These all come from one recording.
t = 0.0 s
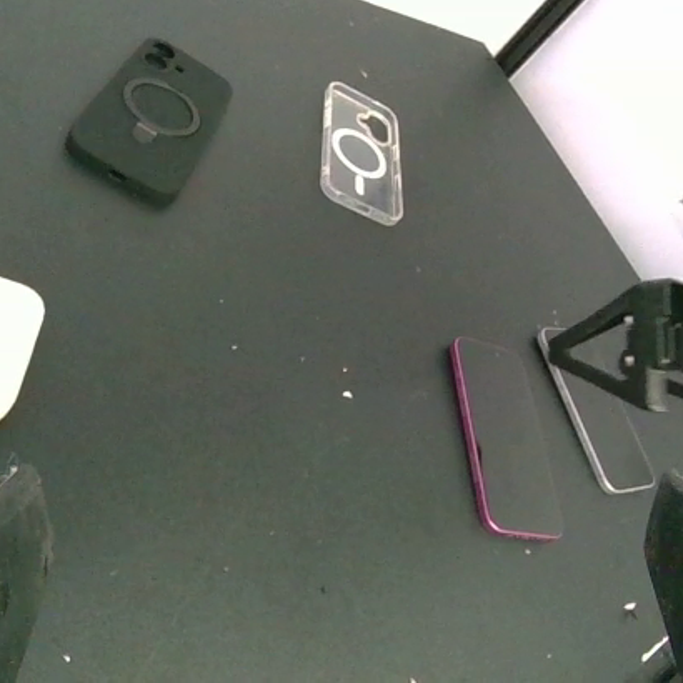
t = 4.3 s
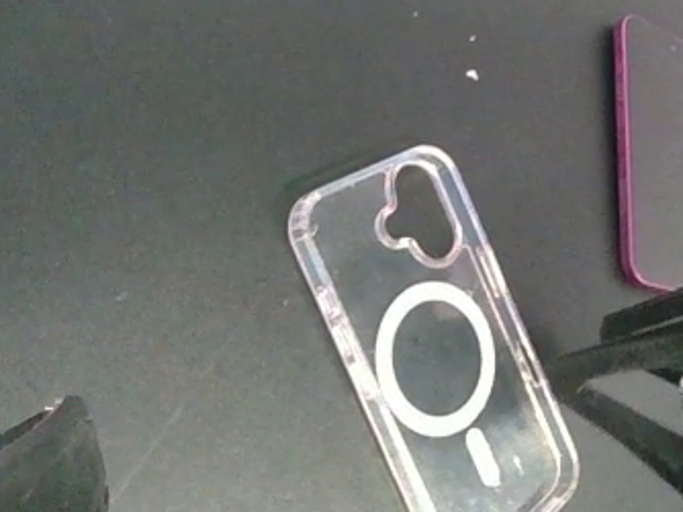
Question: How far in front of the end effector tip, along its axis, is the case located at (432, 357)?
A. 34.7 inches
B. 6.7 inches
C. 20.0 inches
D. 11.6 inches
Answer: B. 6.7 inches

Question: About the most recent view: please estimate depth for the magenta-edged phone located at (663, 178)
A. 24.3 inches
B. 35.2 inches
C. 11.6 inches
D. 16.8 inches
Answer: D. 16.8 inches

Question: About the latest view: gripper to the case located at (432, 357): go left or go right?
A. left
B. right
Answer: A. left

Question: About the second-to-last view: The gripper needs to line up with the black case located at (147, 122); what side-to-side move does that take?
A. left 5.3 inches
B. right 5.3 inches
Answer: A. left 5.3 inches

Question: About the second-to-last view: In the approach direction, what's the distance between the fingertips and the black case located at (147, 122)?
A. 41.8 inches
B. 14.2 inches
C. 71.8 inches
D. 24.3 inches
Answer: B. 14.2 inches

